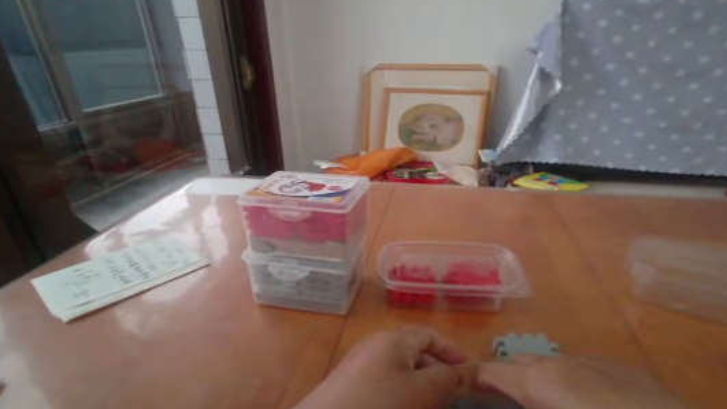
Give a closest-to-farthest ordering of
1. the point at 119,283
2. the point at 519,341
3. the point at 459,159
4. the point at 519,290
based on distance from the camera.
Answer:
the point at 519,341
the point at 519,290
the point at 119,283
the point at 459,159

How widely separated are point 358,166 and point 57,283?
1.101 metres

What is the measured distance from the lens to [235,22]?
1324mm

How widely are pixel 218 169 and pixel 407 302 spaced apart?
1408 mm

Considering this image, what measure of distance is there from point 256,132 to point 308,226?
1.220m

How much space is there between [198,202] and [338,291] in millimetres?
484

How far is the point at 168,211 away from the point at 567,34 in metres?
1.203

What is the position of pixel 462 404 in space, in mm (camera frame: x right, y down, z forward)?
(80, 211, 373)

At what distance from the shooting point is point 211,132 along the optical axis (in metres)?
1.634

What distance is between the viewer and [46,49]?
89.86 inches

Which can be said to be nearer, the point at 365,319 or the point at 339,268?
the point at 339,268

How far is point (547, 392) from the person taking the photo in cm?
27.7

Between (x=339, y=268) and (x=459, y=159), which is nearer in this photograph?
(x=339, y=268)

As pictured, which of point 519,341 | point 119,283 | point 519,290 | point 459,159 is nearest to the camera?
point 519,341

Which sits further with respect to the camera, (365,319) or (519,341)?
(365,319)

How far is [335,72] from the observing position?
1.681m

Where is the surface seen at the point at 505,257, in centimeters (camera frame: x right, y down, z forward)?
(17.1, 8.3, 53.6)

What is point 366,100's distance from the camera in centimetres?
168.9

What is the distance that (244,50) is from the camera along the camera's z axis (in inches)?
54.01

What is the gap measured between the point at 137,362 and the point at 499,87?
150.6cm

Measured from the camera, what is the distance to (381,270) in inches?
20.92

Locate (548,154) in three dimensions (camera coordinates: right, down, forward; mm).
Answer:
(616, -225, 1434)

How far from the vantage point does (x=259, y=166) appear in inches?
64.80
